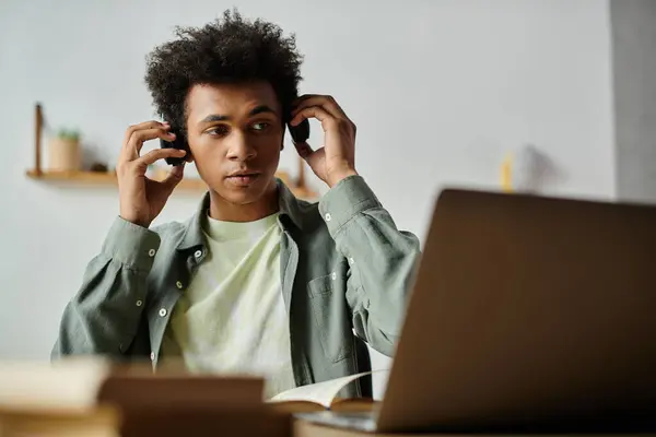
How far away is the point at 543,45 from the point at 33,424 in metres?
3.39

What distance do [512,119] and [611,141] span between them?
0.47 m

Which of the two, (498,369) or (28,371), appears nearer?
(28,371)

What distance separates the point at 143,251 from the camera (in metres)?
1.27

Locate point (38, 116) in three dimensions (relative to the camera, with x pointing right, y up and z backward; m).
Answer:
(-1.07, 0.38, -3.02)

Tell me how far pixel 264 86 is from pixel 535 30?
2.36m

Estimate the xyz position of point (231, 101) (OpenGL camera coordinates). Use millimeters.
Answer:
(-159, 193, -1340)

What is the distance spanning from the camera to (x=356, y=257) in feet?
3.80

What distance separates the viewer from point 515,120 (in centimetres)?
338

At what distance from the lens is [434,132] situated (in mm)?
3311

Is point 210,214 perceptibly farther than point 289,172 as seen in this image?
No

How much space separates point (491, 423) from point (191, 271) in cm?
99

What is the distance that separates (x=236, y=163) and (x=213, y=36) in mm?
237

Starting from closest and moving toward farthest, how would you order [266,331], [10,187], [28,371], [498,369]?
[28,371] → [498,369] → [266,331] → [10,187]

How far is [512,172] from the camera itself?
132 inches

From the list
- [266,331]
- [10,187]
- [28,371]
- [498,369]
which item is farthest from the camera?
[10,187]

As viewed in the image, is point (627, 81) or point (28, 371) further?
point (627, 81)

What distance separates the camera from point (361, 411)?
517 mm

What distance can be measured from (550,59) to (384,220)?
252 centimetres

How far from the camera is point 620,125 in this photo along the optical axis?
11.4 ft

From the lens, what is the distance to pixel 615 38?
348cm

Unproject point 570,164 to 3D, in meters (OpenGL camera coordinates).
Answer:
(1.02, 0.23, -3.45)

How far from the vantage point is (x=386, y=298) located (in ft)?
3.74
